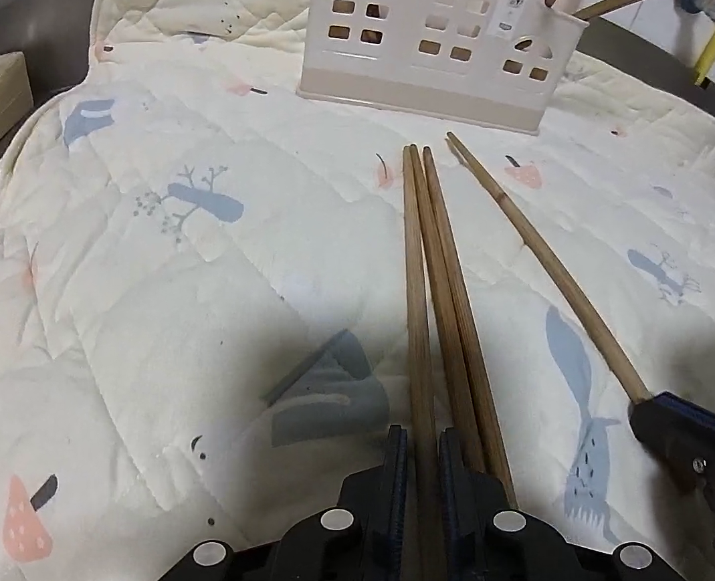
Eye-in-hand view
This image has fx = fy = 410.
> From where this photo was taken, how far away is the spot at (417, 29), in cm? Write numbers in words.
Twenty-four centimetres.
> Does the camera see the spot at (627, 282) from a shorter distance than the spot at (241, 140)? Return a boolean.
True
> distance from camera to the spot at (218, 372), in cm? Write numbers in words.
Thirteen centimetres.
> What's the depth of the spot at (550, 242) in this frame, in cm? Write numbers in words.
Twenty centimetres.
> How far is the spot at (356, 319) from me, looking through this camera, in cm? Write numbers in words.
Fifteen centimetres.
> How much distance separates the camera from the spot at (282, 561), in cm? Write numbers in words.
Six centimetres.
